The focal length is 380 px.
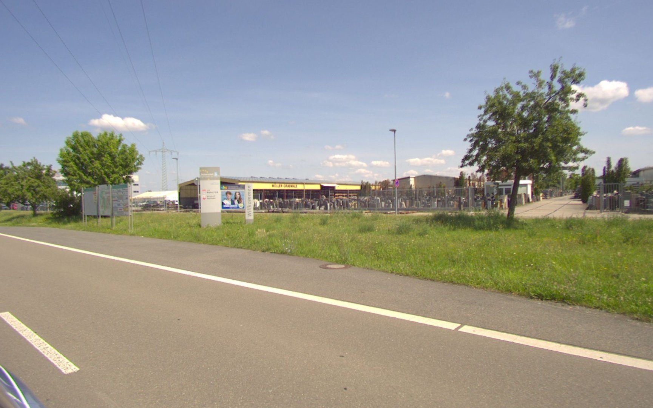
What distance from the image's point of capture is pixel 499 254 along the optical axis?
9021mm

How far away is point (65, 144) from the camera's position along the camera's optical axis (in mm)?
29128

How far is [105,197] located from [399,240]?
19534mm

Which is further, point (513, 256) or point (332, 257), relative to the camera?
point (332, 257)

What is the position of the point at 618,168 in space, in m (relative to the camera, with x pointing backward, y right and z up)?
(-42.45, 32.12, 3.75)

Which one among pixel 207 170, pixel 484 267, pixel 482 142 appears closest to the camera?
pixel 484 267

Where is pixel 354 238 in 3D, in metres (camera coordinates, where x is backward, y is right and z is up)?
(-12.19, 0.88, -1.08)

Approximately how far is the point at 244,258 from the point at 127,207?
13.3m

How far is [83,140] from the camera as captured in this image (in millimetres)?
28992

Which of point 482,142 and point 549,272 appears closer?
point 549,272

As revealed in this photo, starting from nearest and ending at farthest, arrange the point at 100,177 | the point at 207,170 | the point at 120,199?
the point at 207,170, the point at 120,199, the point at 100,177

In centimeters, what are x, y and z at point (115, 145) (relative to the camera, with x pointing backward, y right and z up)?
(-2992, -1707, 458)

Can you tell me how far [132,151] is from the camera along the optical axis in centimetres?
3106

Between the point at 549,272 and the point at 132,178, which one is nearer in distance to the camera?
the point at 549,272

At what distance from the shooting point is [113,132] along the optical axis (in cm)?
3111

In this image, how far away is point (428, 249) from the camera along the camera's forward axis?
1050 cm

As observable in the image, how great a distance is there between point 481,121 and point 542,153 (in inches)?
92.8

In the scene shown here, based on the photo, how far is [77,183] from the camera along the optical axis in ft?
96.3

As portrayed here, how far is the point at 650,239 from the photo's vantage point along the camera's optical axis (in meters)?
9.72

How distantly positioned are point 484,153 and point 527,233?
4.25m

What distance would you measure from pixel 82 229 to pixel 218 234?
13.6 meters

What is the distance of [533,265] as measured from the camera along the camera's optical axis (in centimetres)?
814

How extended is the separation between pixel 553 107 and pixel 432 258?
7.63 metres
